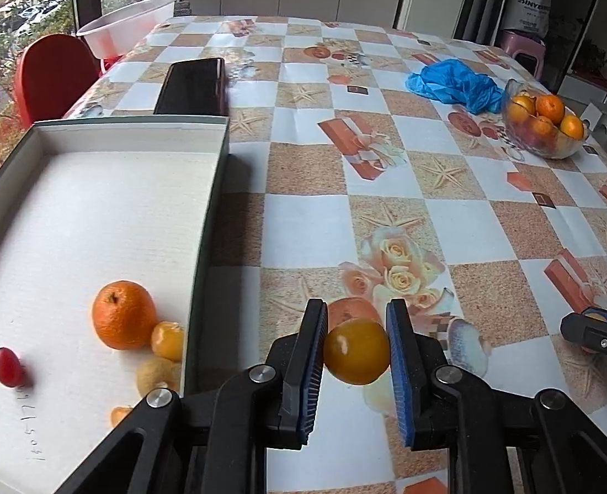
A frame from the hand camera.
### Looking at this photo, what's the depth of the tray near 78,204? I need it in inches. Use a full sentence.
The range from the camera to the tray near 78,204 is 9.0 in.

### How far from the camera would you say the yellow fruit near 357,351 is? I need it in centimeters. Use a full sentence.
The distance between the lens and the yellow fruit near 357,351 is 10.0 cm.

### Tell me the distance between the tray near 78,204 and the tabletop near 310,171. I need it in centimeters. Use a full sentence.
In the real scene, the tray near 78,204 and the tabletop near 310,171 are separated by 19.6 cm, point to point.

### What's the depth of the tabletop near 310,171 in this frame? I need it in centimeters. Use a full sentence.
From the viewpoint of this photo, the tabletop near 310,171 is 27.7 cm away.

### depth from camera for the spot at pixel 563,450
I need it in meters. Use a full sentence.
From where the picture was taken, the spot at pixel 563,450 is about 0.044 m away.

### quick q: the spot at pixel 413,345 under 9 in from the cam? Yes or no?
yes

